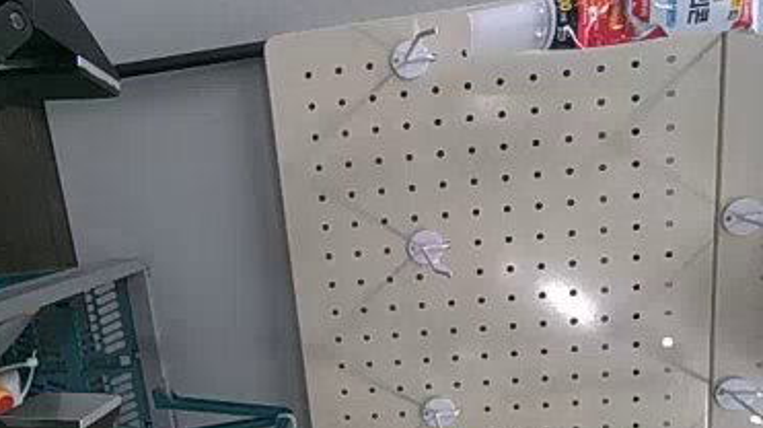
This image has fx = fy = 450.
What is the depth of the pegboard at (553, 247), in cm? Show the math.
Actual span ≈ 39.7 cm
Edges: (291, 251), (714, 246)
Span in the image = √((714 - 291)² + (251 - 246)²) = 423 px
Distance from the camera = focal length × actual span / span in the image = 450 × 39.7 / 423 = 42.2 cm
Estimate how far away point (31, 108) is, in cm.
46.4
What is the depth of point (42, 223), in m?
0.47
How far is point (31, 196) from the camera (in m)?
0.46
